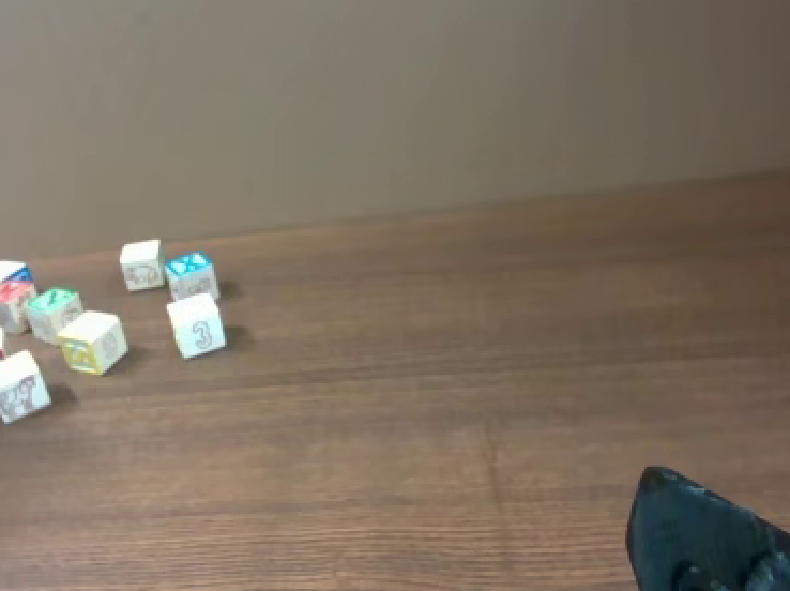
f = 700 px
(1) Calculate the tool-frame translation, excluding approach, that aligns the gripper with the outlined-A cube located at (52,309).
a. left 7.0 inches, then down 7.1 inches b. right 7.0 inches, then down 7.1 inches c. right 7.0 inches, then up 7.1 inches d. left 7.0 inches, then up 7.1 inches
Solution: a
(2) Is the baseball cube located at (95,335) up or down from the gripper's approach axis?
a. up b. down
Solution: b
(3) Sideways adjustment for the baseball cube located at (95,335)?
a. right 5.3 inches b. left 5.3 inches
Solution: b
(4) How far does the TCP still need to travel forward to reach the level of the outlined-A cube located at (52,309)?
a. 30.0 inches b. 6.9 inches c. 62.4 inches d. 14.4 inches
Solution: d
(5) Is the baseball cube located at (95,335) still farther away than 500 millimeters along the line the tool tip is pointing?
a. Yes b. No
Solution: b
